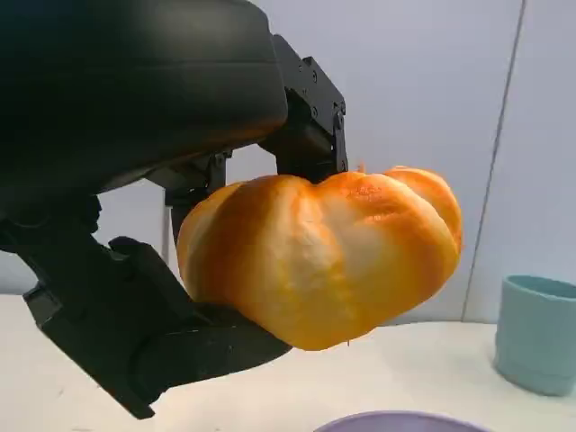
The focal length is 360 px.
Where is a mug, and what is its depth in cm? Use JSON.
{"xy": [535, 334], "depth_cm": 31.9}
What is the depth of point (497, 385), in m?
0.34
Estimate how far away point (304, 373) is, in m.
0.35
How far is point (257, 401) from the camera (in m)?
0.30
